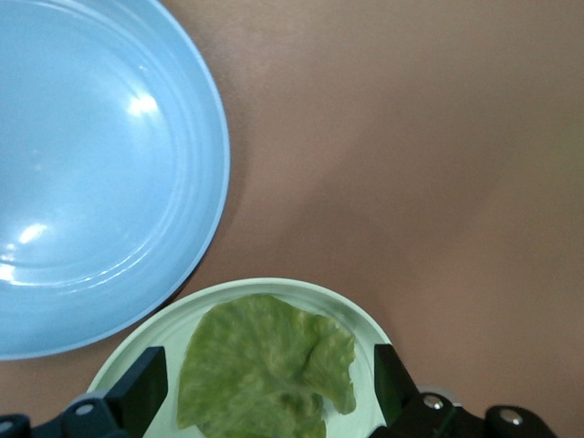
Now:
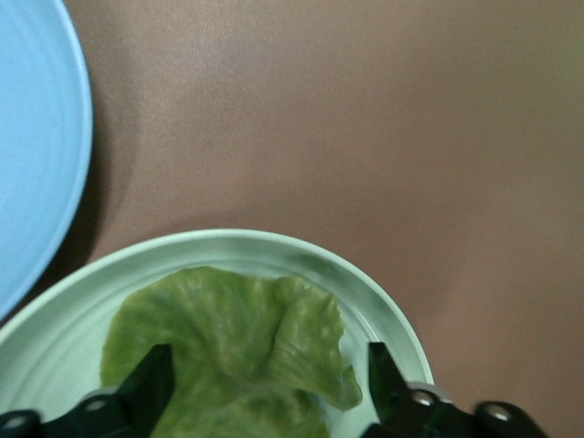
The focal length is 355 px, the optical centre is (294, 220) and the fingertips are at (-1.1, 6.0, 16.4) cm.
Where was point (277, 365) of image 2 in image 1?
[308, 376]
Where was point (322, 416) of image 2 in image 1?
[323, 414]
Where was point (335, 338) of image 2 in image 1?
[347, 364]
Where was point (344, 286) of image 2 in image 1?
[359, 327]
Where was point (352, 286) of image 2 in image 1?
[365, 327]
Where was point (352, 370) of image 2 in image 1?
[352, 386]
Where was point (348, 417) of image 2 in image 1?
[341, 418]
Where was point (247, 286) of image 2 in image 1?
[294, 315]
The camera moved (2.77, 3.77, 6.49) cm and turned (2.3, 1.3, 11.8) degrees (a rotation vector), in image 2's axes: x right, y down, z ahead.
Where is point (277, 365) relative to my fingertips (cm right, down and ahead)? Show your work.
Same point in image 1: (308, 376)
Lens distortion: small
Corrected for the turn = (308, 376) rotated by (-2.3, -1.3, -11.8) degrees = (334, 387)
Shift in x = 334 - 277 = 57 px
Pixels from centre = 334 - 294 = 40 px
Depth = (focal length · move right - pixels from centre · move ahead) / shift = (355 · 2.77 - 40 · 6.49) / 57 = (983.35 - 259.6) / 57 = 723.75 / 57 = 12.7 cm
Right of the camera = (x - centre x) · depth / focal length = (277 - 294) · 12.7 / 355 = -0.6 cm
Down from the camera = (y - centre y) · depth / focal length = (365 - 220) · 12.7 / 355 = 5.2 cm
From the fingertips = (right, down, depth) - fingertips = (-0.6, 5.2, 12.7) - (-1.1, 6.0, 16.4) = (0.5, -0.8, -3.7) cm
Would the fingertips close on that exact spot? maybe
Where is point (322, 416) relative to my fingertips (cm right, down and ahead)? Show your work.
Same point in image 1: (323, 414)
Lens distortion: small
Corrected for the turn = (323, 414) rotated by (-2.3, -1.3, -11.8) degrees = (357, 423)
Shift in x = 357 - 322 = 35 px
Pixels from centre = 357 - 294 = 63 px
Depth = (focal length · move right - pixels from centre · move ahead) / shift = (355 · 2.77 - 63 · 6.49) / 35 = (983.35 - 408.87) / 35 = 574.48 / 35 = 16.4 cm
Right of the camera = (x - centre x) · depth / focal length = (322 - 294) · 16.4 / 355 = 1.3 cm
Down from the camera = (y - centre y) · depth / focal length = (416 - 220) · 16.4 / 355 = 9.1 cm
From the fingertips = (right, down, depth) - fingertips = (1.3, 9.1, 16.4) - (-1.1, 6.0, 16.4) = (2.4, 3.1, 0.0) cm
Would the fingertips close on that exact spot? no
